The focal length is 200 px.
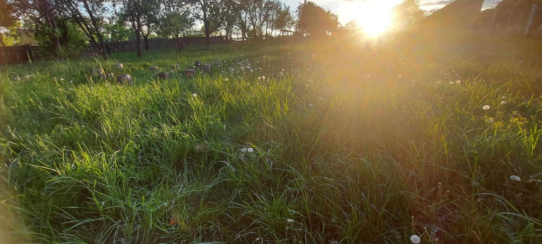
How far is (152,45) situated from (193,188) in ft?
92.9

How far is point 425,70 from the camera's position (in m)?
4.91

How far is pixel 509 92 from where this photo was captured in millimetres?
3180

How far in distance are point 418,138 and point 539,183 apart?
709 millimetres

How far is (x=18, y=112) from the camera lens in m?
2.79

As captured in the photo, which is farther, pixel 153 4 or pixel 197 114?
pixel 153 4

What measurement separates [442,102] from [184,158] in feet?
10.6

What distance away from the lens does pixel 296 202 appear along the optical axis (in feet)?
4.55

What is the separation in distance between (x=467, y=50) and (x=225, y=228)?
13.5 meters

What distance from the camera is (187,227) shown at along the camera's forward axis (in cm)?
124

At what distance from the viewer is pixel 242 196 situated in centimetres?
150

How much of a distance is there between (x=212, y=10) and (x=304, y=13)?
666 inches

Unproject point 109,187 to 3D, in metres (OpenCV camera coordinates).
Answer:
(-1.15, 0.47, 1.46)

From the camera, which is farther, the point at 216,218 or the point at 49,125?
the point at 49,125

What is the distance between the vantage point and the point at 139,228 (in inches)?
49.5

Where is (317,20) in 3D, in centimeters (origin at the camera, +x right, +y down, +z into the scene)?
(734, -1606, 3212)

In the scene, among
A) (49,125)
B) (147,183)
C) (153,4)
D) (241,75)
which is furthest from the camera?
(153,4)

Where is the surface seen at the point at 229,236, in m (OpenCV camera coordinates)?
(-0.25, 0.69, 1.22)

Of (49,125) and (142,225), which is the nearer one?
(142,225)

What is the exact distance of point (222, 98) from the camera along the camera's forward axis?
9.91ft

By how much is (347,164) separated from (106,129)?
245 cm

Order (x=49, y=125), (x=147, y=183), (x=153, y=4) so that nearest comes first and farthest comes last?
(x=147, y=183)
(x=49, y=125)
(x=153, y=4)

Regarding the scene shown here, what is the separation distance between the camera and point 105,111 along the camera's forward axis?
2.58 meters
